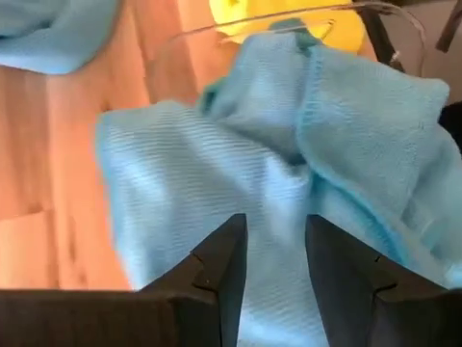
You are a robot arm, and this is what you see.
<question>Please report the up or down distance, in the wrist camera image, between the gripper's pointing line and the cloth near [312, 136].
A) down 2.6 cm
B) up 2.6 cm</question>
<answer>B</answer>
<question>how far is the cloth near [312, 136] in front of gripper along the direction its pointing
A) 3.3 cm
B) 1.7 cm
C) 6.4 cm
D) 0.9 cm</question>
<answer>A</answer>
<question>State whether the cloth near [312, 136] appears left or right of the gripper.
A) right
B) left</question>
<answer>A</answer>
